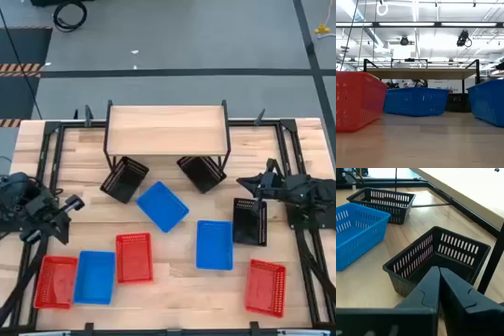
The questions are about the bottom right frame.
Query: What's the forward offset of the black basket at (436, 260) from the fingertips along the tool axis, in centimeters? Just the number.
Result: 20.3
